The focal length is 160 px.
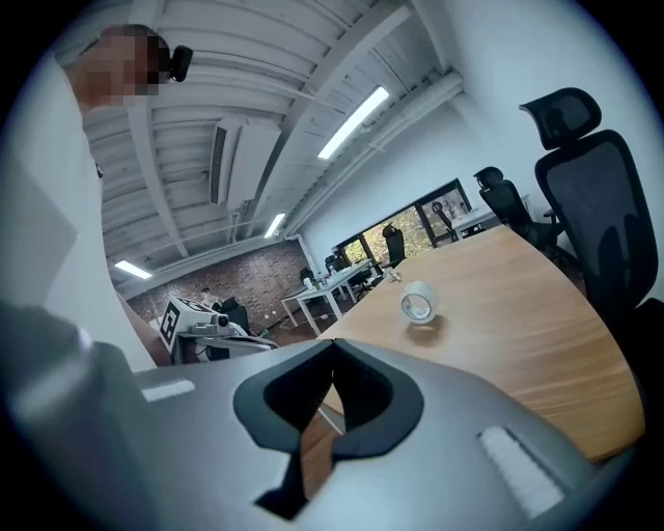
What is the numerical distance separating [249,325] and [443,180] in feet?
17.517

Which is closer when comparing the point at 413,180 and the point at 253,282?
the point at 413,180

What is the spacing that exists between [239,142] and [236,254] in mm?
3220

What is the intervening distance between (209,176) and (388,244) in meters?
2.841

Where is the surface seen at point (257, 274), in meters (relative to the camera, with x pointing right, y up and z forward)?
(-2.253, -0.292, 4.233)

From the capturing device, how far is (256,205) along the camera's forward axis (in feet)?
9.040

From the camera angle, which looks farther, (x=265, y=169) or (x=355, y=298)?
(x=355, y=298)

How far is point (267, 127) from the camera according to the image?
51.84 inches

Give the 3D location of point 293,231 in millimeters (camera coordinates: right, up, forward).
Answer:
(-1321, 1011, 4690)

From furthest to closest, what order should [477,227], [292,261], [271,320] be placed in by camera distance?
1. [292,261]
2. [271,320]
3. [477,227]

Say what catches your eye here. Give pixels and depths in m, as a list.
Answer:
- tape (418, 302): 0.492 m

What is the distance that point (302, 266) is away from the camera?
518.6 centimetres

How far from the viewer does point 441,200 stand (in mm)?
2391

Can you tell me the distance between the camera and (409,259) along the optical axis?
1174 millimetres

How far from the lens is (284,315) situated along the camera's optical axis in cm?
435.4

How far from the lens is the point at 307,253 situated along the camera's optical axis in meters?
5.204

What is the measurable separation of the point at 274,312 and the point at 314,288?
9.186 ft

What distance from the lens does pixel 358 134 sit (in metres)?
2.349
